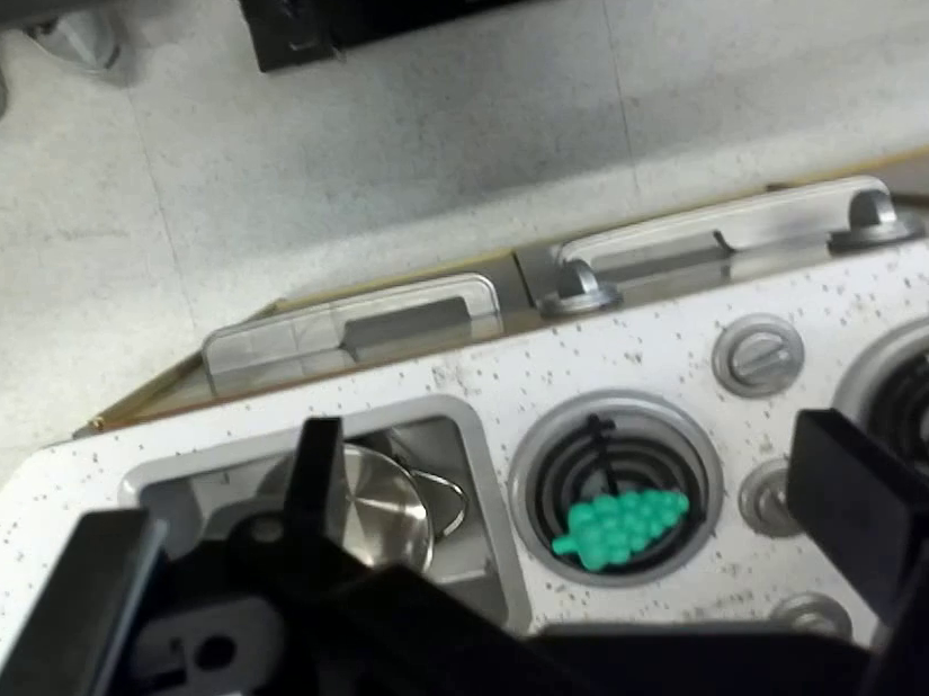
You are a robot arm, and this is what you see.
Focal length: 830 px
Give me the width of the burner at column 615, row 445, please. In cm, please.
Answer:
13.1
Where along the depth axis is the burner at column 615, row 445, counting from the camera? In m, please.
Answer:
0.524
